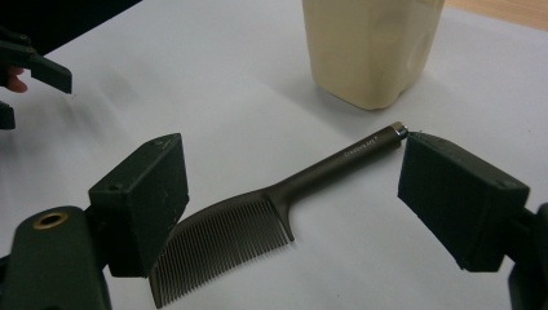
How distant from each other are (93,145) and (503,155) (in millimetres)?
370

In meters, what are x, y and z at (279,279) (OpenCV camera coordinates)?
(0.004, 0.082, 0.184)

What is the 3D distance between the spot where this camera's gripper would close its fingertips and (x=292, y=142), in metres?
0.135

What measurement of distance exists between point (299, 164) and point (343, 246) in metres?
0.073

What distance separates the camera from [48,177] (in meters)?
0.283

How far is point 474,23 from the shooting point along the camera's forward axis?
287 mm

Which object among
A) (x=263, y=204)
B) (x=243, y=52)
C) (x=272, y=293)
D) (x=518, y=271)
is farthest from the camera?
(x=243, y=52)

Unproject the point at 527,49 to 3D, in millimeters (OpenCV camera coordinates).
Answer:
(230, -95, 253)

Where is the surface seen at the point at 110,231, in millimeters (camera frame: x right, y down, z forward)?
(-39, 19, 67)

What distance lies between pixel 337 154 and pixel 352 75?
0.212ft

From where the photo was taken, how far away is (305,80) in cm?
28.8

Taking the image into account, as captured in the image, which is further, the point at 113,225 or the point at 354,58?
the point at 354,58

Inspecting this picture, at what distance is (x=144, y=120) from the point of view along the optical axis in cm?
30.3

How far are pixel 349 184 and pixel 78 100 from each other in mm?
345

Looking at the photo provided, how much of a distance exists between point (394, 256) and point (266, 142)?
0.134 m

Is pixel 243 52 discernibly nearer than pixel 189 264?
No

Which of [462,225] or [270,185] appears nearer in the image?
[462,225]

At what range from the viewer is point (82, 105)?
34.2cm

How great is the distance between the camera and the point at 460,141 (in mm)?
214

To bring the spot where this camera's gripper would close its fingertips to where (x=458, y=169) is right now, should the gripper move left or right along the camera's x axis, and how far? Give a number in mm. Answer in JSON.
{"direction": "right", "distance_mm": 42}

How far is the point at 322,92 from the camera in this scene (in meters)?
0.274

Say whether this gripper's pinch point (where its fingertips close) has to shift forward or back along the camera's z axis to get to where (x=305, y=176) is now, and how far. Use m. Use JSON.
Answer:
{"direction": "forward", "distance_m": 0.095}

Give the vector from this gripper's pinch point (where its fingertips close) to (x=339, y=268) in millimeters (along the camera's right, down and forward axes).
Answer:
(34, 67, 68)

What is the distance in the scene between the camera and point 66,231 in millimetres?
60

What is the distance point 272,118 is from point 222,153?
57mm

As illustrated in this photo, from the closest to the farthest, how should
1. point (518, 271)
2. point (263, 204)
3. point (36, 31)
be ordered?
point (518, 271) < point (263, 204) < point (36, 31)

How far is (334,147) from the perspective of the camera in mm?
234
